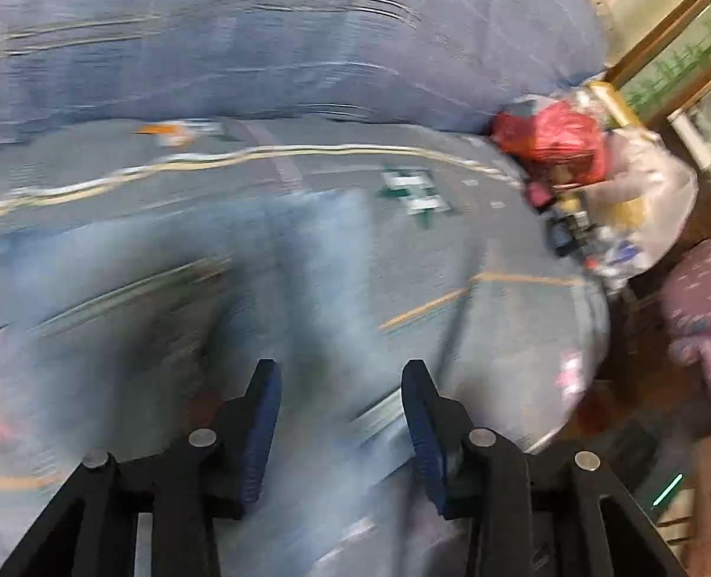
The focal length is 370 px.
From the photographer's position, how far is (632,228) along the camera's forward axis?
1.663ft

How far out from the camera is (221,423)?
84 mm

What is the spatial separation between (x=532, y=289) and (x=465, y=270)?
0.414 ft

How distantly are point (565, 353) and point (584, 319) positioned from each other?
0.12m

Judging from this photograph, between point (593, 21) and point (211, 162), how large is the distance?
37.71 inches

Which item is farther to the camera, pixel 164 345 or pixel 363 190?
pixel 363 190

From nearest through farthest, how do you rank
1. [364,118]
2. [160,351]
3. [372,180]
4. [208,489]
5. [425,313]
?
[208,489] → [160,351] → [425,313] → [372,180] → [364,118]

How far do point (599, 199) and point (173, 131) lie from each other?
670mm

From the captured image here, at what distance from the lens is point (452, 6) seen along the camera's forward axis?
40.5 cm

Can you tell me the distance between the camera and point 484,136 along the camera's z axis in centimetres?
68.1

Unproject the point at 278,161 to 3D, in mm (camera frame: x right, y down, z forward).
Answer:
(-77, -127, 344)

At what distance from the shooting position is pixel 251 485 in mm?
71

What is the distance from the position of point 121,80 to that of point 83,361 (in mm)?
283

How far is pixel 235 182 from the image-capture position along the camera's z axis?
304 millimetres

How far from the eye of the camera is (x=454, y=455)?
0.248 ft

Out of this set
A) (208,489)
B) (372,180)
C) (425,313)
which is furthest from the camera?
(372,180)

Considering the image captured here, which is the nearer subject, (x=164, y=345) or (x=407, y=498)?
(x=164, y=345)

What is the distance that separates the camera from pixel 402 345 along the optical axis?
0.938ft

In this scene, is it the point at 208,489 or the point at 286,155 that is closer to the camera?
the point at 208,489

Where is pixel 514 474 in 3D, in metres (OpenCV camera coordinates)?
(0.034, 0.039, 0.064)

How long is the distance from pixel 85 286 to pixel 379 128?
0.43m

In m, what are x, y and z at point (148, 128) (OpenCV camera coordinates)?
(-0.210, -0.162, 0.303)

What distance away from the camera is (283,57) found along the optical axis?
1.161 feet
